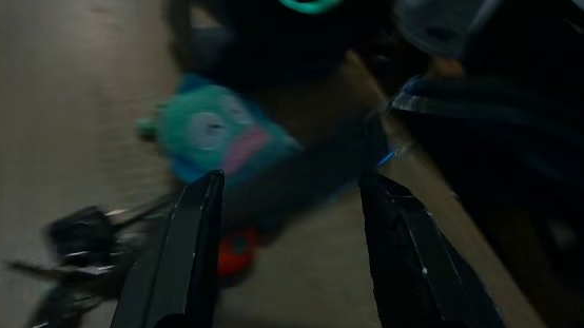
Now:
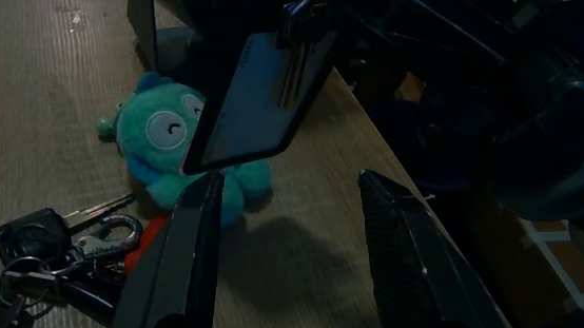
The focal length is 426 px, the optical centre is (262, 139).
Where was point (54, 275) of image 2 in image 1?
[99, 271]
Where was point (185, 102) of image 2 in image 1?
[224, 104]
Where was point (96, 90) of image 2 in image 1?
[133, 90]
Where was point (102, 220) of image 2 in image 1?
[144, 218]
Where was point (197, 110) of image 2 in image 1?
[235, 111]
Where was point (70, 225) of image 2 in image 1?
[112, 222]
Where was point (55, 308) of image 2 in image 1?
[103, 302]
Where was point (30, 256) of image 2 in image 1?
[76, 252]
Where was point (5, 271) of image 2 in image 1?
[55, 267]
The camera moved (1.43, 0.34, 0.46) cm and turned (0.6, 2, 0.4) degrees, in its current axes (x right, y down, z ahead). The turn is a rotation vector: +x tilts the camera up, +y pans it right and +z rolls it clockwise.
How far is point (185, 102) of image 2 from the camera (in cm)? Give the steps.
Same point in image 1: (224, 104)
Lens distortion: small
With the camera's turn undone = (224, 104) rotated by (-0.6, -2, -0.4) degrees = (209, 109)
Disparity in x = 209 − 185 = 24 px
Pixels from centre = 209 − 262 = -53 px
Depth = (focal length × move right − pixels from centre × move ahead) / disparity = (426 × 1.43 − (-53) × 0.46) / 24 = (609.18 − (-24.38)) / 24 = 633.56 / 24 = 26.4 cm
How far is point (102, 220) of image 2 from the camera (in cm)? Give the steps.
Same point in image 1: (144, 218)
Lens distortion: small
With the camera's turn undone = (144, 218) rotated by (-0.6, -2, -0.4) degrees = (128, 224)
Disparity in x = 128 − 102 = 26 px
Pixels from centre = 128 − 262 = -134 px
Depth = (focal length × move right − pixels from centre × move ahead) / disparity = (426 × 1.43 − (-134) × 0.46) / 26 = (609.18 − (-61.64)) / 26 = 670.82 / 26 = 25.8 cm
